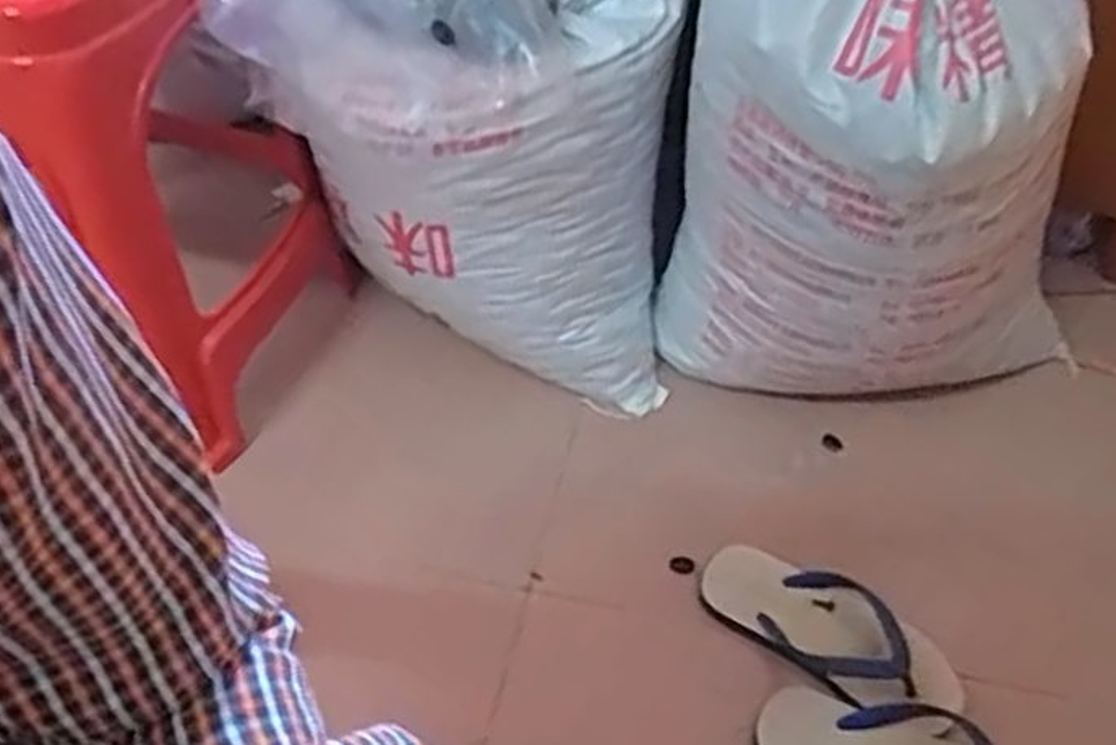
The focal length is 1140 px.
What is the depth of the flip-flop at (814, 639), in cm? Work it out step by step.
Endpoints: (714, 554), (962, 711)
Real size ≈ 25.1 cm
Size in pixels = sqrt((962 - 714)^2 + (711 - 554)^2) = 294 px
Distance = focal length * real size / size in pixels = 1140 * 25.1 / 294 = 97.3 cm
